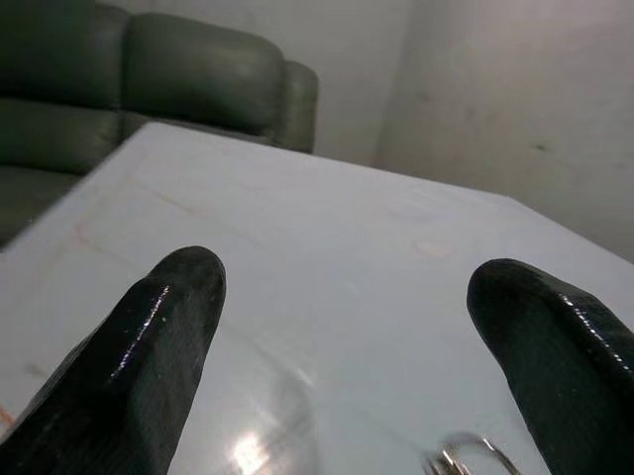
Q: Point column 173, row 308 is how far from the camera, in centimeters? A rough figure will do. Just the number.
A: 7
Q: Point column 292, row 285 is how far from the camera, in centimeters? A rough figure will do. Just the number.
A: 33
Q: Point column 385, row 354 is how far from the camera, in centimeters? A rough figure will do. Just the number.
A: 27
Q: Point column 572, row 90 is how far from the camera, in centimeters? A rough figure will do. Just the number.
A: 91
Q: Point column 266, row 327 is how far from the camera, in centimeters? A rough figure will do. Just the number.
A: 27
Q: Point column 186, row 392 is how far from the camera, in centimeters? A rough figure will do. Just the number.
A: 8
